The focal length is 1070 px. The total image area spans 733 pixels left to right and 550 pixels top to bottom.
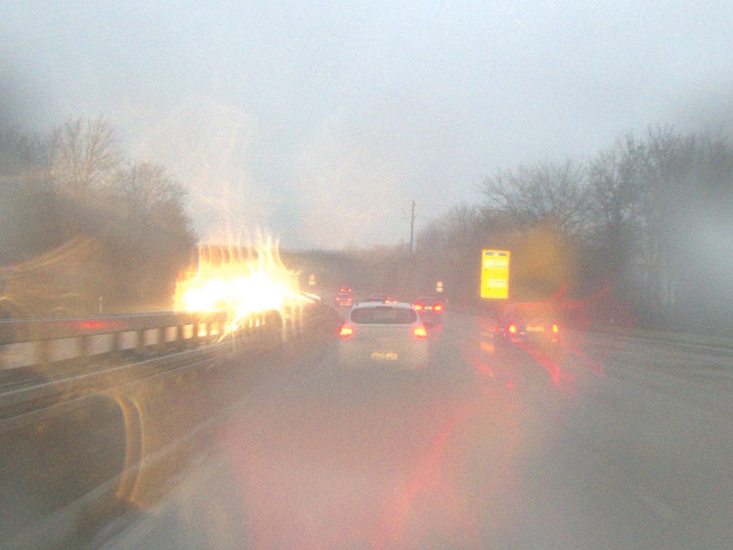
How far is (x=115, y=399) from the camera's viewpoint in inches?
526

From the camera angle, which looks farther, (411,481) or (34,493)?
(411,481)

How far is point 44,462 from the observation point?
930 centimetres

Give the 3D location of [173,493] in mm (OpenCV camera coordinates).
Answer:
(-1554, 1674, 8700)

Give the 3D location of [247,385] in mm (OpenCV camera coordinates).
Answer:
(-1955, 1744, 17849)

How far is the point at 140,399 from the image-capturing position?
14.6 m

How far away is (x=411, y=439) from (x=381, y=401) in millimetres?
816

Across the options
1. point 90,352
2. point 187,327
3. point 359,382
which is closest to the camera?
point 90,352

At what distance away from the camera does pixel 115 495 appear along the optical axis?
815cm

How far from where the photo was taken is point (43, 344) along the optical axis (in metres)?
10.6

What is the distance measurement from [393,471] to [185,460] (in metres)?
8.67

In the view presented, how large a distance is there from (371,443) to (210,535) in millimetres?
11484

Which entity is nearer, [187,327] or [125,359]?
[125,359]

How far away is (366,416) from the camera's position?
18.5 metres

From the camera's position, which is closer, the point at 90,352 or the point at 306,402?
the point at 90,352

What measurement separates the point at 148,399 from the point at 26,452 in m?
4.91

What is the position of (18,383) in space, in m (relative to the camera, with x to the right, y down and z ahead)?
(-3.18, 0.95, 10.04)

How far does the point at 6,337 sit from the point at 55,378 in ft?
5.92

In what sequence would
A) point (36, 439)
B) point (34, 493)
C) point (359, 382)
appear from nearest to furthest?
point (34, 493) → point (36, 439) → point (359, 382)

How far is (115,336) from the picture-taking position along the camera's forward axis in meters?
13.4

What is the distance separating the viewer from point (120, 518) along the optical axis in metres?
7.72

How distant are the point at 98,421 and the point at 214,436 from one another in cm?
132

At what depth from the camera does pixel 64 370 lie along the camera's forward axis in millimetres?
11836
